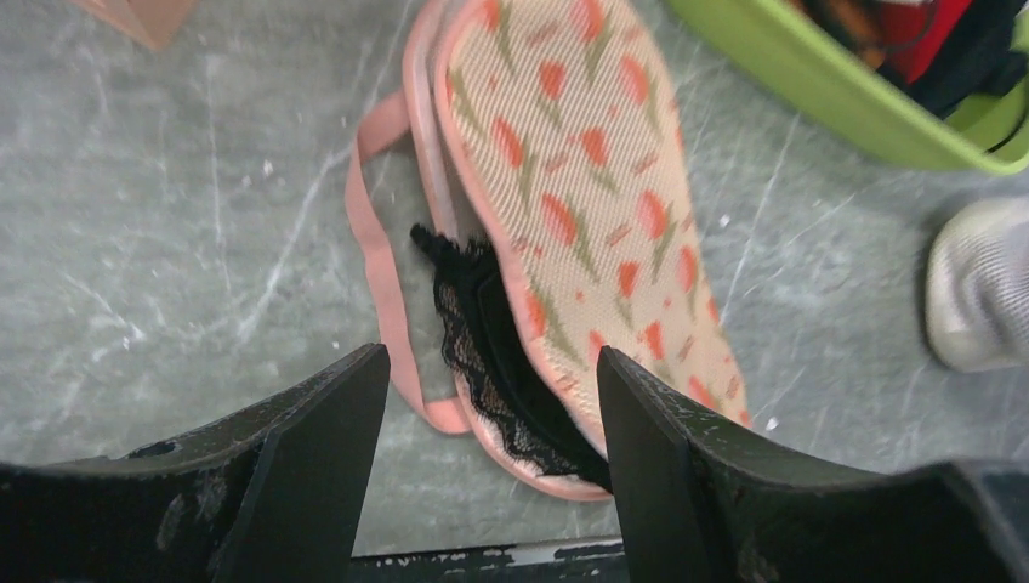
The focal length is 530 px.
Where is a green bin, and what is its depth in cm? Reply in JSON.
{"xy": [837, 97], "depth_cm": 36.4}
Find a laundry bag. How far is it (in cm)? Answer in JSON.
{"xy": [583, 182], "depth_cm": 29.5}
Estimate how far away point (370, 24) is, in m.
0.301
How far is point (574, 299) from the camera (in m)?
0.264
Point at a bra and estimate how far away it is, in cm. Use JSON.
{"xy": [485, 352], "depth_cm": 26.7}
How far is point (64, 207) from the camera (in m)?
0.248
